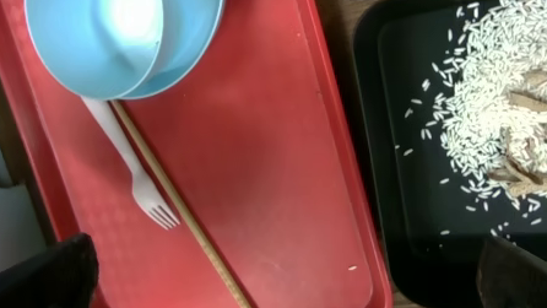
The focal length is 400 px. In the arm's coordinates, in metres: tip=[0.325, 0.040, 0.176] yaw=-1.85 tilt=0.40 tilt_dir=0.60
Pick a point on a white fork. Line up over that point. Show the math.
White fork: pixel (147, 196)
Spot straight below the gripper: (365, 125)
Error right in the image: about -0.181 m
Error up in the image: about -0.082 m
Image right, in the arm's axes = (cos(yaw), sin(yaw)) = (cos(-1.85), sin(-1.85)) = (-0.276, -0.961)
Image up, in the arm's axes = (-sin(yaw), cos(yaw)) = (0.961, -0.276)
Move = error right * image right + error up * image up = -0.181 * (-0.276, -0.961) + (-0.082) * (0.961, -0.276) = (-0.029, 0.197) m
Goal = tip + move = (0.325, 0.040) + (-0.029, 0.197) = (0.296, 0.237) m
Length of the move = sqrt((-0.029)^2 + 0.197^2) = 0.199 m
Lined up already (within 0.02 m)? 0.199 >= 0.02, so no
